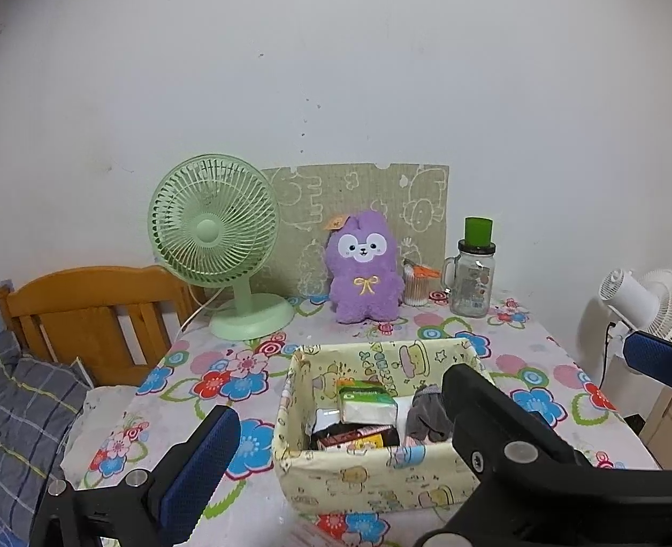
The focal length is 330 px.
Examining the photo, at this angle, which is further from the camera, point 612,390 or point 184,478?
point 612,390

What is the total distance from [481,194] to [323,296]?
1.347 feet

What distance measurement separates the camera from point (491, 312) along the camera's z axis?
0.60 metres

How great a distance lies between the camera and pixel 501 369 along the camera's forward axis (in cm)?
42.4

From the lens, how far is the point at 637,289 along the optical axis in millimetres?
517

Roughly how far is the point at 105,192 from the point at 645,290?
1.32 metres

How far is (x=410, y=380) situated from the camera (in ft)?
1.14

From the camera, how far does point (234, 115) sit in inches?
24.03

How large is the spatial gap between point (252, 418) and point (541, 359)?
1.430ft

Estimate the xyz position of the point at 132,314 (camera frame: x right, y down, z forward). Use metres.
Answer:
(-0.528, 0.086, 0.731)

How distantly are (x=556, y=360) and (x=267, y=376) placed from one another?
0.45 metres

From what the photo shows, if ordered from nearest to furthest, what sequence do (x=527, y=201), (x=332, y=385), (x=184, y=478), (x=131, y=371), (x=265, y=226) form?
(x=184, y=478), (x=332, y=385), (x=265, y=226), (x=527, y=201), (x=131, y=371)

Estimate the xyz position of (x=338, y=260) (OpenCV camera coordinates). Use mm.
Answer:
(4, -24, 611)

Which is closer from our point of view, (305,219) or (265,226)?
(265,226)

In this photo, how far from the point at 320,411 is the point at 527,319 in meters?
0.45

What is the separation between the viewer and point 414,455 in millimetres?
202

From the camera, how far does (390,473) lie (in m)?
0.21

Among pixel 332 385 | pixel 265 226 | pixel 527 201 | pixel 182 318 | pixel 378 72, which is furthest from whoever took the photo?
pixel 182 318

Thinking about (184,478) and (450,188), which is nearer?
(184,478)

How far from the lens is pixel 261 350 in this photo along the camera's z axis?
530mm

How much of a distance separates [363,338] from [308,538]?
1.173ft

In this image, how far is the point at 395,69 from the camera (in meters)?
0.57

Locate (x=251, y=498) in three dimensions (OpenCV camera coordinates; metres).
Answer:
(-0.091, 0.215, 0.262)
